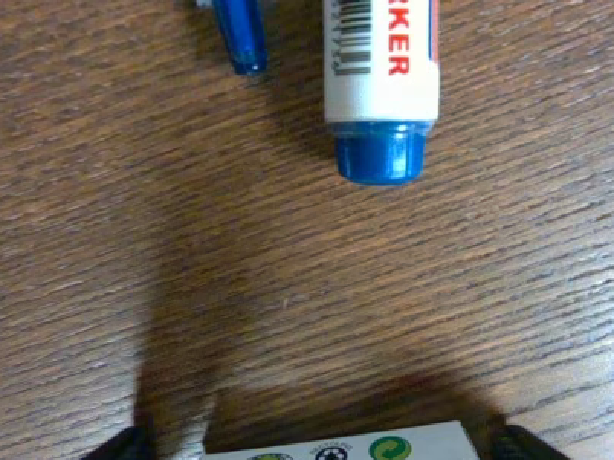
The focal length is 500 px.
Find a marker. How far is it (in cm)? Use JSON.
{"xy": [381, 31], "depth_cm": 6.3}
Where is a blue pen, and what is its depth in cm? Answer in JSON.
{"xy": [248, 54], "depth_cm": 7.0}
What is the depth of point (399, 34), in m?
0.063
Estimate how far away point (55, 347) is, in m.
0.094
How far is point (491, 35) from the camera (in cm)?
7.8
